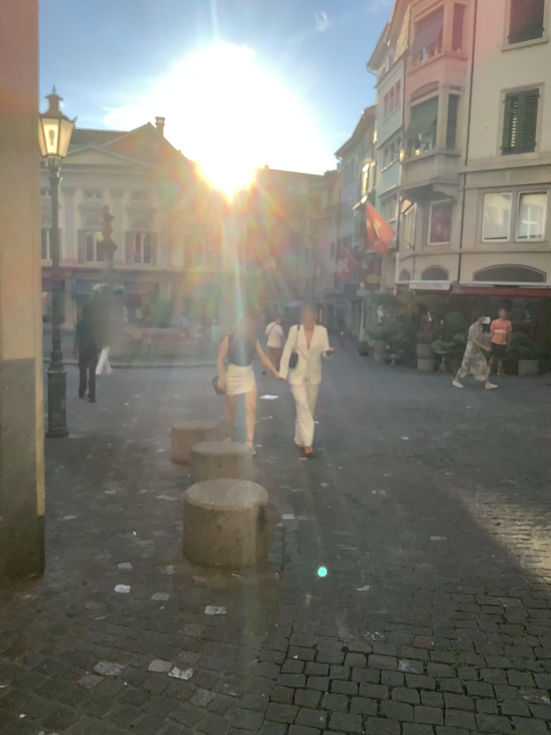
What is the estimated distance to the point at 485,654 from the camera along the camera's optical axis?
256cm

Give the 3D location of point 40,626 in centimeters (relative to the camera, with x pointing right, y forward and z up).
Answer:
(-100, 262, -113)

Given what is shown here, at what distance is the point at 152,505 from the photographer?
4.38 m

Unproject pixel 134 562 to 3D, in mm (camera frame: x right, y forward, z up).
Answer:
(-754, 3332, -1098)

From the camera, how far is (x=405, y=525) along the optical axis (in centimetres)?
418

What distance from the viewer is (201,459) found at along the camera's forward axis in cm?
482

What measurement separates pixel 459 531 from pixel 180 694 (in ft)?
7.95

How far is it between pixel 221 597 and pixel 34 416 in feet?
4.14

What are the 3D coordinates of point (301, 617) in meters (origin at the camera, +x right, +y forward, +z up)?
(0.12, 2.85, -1.19)

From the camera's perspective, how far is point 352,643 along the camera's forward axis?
8.62ft

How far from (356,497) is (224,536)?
1.76 m

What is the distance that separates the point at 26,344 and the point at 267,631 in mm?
1722

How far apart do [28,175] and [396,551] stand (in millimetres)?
2874

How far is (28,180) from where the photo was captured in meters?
2.89

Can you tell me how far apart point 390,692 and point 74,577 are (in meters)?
1.66

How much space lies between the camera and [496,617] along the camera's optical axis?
9.46 ft

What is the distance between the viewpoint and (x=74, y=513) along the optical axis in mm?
4074

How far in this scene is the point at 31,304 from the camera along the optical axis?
116 inches
